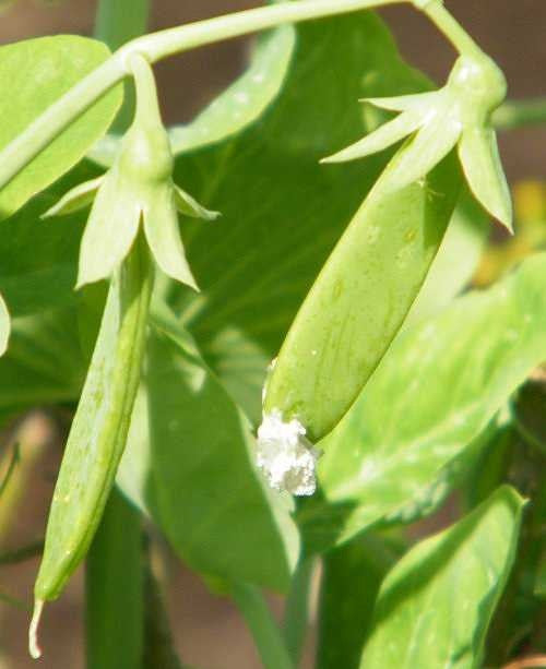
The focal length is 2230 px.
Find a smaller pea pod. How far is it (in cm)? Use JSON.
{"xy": [95, 430], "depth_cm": 25.1}
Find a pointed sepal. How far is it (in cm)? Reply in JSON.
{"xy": [109, 228], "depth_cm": 24.7}
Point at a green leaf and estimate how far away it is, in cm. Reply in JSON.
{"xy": [286, 189], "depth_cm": 34.4}
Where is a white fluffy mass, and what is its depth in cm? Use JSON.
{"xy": [286, 455], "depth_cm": 24.7}
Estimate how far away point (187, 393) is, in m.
0.297
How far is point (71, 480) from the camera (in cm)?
25.3
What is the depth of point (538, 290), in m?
0.300
